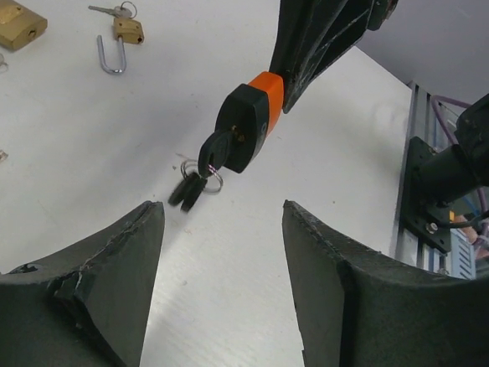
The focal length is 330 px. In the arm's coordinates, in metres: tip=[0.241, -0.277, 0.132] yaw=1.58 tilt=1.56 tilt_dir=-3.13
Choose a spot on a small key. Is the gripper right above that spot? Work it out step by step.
Small key: at (119, 11)
Where the gripper would land: (158, 287)
Error right in the picture ≈ -0.092 m
Error up in the picture ≈ 0.291 m
Picture right, in the arm's axes = (cos(yaw), sin(yaw)) = (cos(1.58), sin(1.58)) = (-0.009, 1.000)
Picture up, in the arm's axes = (-sin(yaw), cos(yaw)) = (-1.000, -0.009)
Move = error right × picture right + error up × picture up = -0.092 × (-0.009, 1.000) + 0.291 × (-1.000, -0.009) = (-0.290, -0.095) m
Goal = tip + move = (0.241, -0.277) + (-0.290, -0.095) = (-0.049, -0.372) m
Distance to move = √((-0.290)² + (-0.095)²) = 0.305 m
Lined up (within 0.02 m)? 0.305 ≥ 0.02, so no
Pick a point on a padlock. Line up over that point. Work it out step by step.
Padlock: at (2, 19)
Where the gripper would land: (158, 287)
Error right in the picture ≈ -0.173 m
Error up in the picture ≈ 0.193 m
Picture right, in the arm's axes = (cos(yaw), sin(yaw)) = (cos(1.58), sin(1.58)) = (-0.009, 1.000)
Picture up, in the arm's axes = (-sin(yaw), cos(yaw)) = (-1.000, -0.009)
Move = error right × picture right + error up × picture up = -0.173 × (-0.009, 1.000) + 0.193 × (-1.000, -0.009) = (-0.191, -0.175) m
Goal = tip + move = (0.241, -0.277) + (-0.191, -0.175) = (0.050, -0.452) m
Distance to move = √((-0.191)² + (-0.175)²) = 0.259 m
Lined up already (within 0.02 m)? 0.259 ≥ 0.02, so no
